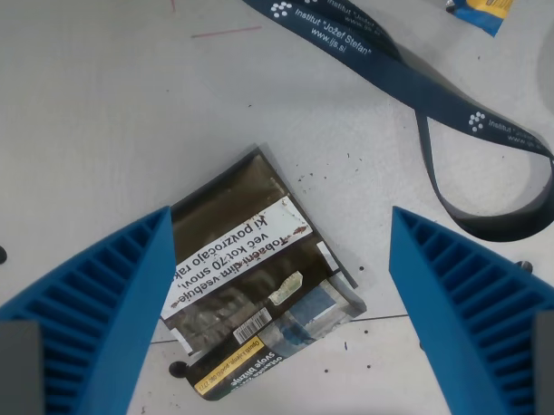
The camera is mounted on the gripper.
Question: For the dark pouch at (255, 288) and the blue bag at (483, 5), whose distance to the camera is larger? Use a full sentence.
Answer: Of the dark pouch at (255, 288) and the blue bag at (483, 5), the one farther from the camera is the dark pouch.

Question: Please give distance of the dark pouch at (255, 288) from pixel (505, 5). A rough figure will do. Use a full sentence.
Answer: The distance separating the dark pouch at (255, 288) and pixel (505, 5) is roughly 25 cm.

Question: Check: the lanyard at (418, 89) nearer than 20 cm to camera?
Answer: no

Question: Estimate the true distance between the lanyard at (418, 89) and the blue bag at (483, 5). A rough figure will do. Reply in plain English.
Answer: Straight-line distance, the lanyard at (418, 89) to the blue bag at (483, 5): 6 cm.

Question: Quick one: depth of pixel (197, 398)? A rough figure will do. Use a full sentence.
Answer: The distance from the camera to pixel (197, 398) comes out to 48 cm.

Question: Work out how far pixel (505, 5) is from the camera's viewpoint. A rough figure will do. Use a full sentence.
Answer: Measured from the camera, pixel (505, 5) is 32 cm away.

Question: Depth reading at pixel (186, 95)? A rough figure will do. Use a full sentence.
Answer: The scene depth at pixel (186, 95) is 37 cm.

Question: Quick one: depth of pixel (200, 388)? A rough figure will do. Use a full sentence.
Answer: Pixel (200, 388) appears at a camera distance of 44 cm.

